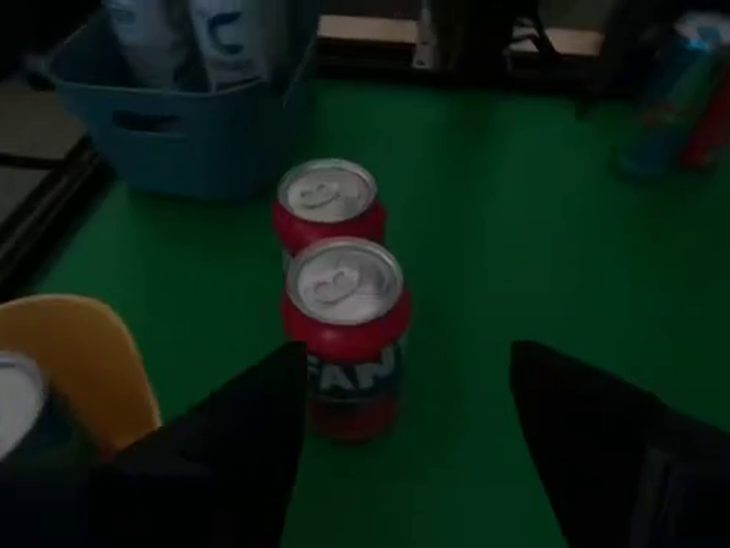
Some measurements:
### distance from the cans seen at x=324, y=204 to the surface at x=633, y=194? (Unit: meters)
~0.336 m

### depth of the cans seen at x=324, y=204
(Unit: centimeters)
~27.0 cm

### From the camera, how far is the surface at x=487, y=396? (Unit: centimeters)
~32.8 cm

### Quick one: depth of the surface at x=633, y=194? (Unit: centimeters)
~46.2 cm

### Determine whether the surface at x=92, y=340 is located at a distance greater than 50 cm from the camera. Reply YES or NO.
NO

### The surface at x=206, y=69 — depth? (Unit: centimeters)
~46.2 cm

